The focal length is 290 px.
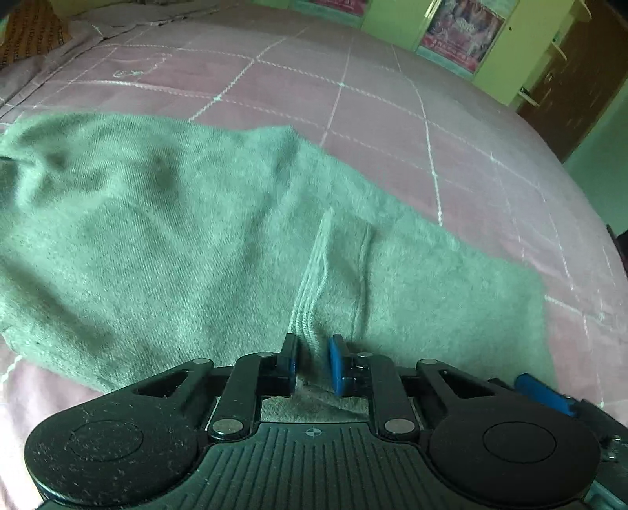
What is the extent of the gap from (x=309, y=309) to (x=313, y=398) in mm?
52

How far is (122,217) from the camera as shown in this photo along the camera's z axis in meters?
0.171

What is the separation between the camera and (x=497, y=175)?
0.412m

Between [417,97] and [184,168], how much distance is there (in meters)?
0.478

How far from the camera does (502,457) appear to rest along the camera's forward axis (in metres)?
0.043

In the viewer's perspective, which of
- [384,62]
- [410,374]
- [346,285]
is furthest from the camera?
[384,62]

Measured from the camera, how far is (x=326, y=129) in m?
0.328

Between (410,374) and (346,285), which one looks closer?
(410,374)

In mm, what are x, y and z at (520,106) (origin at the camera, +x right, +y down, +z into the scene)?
(1699, -1351, 1650)

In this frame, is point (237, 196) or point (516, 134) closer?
point (237, 196)

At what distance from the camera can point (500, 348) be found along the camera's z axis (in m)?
0.201

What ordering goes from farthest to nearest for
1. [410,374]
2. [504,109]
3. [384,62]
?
[504,109] > [384,62] > [410,374]

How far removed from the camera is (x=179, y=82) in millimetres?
316

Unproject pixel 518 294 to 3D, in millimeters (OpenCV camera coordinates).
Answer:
(199, 21, 231)

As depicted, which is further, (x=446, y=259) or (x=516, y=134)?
(x=516, y=134)

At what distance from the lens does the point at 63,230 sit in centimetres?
14.9

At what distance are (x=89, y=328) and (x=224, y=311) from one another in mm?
84

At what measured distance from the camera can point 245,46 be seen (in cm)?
41.2

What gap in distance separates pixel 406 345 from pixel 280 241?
113 mm

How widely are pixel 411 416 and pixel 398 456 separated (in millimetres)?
15

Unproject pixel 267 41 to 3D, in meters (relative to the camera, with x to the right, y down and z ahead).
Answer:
(-0.090, -0.467, 0.455)

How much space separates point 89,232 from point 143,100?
9.38 inches

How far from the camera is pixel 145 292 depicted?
0.155 meters
